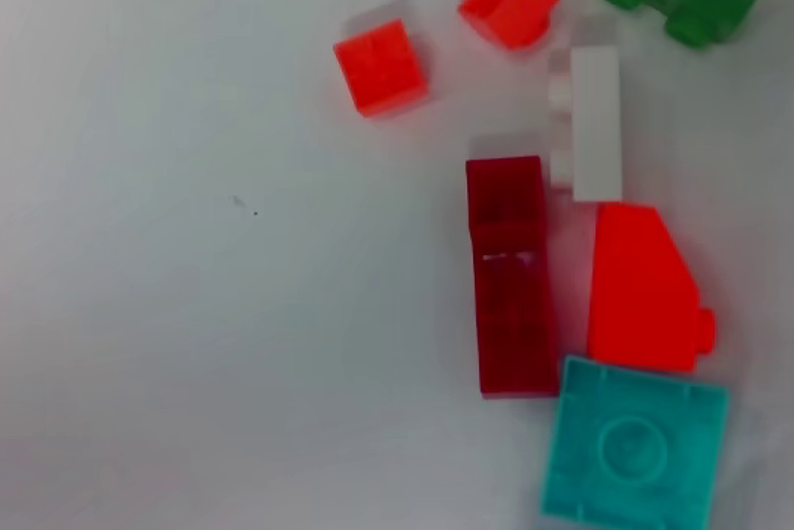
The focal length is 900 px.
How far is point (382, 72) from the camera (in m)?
0.189
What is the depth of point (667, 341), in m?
0.177
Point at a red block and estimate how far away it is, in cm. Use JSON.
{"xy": [651, 324], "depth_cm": 17.8}
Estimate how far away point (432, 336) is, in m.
0.194
